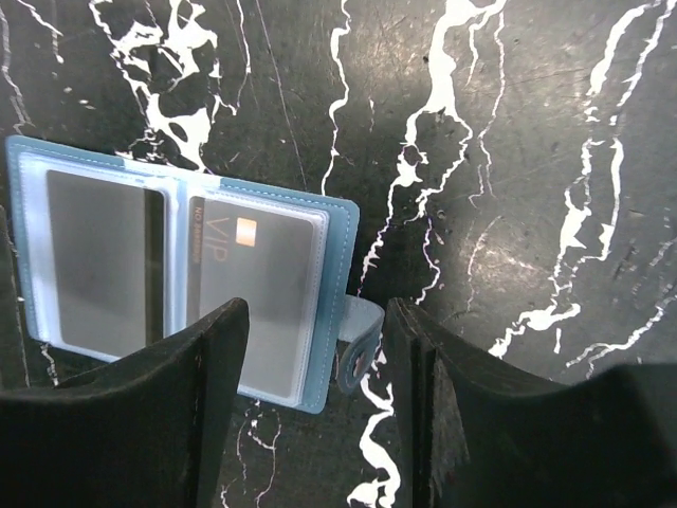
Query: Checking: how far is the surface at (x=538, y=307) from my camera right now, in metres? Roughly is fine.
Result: approximately 0.17 m
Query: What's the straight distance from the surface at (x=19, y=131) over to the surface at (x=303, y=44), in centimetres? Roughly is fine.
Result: approximately 13 cm
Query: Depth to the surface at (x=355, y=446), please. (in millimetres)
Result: approximately 207 mm
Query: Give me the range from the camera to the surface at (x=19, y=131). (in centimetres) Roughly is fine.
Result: approximately 18 cm
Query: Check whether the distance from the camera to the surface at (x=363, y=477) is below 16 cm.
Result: nope
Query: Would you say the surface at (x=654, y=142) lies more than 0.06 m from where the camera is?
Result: yep
